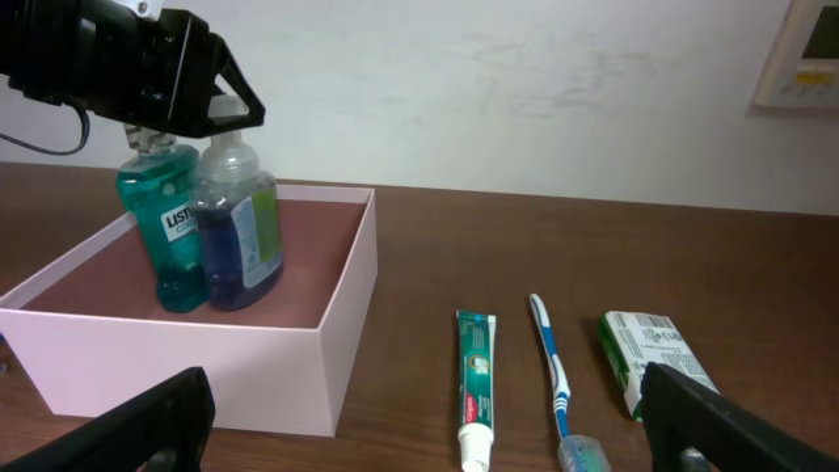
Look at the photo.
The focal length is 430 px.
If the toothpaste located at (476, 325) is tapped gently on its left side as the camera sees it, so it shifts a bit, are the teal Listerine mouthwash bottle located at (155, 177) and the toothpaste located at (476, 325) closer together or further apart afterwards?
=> further apart
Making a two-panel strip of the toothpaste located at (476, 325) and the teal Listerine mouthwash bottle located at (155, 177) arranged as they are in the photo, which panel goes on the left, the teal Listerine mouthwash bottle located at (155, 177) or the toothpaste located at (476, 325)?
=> the teal Listerine mouthwash bottle
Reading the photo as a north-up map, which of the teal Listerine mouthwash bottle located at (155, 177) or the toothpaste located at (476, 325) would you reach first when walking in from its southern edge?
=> the toothpaste
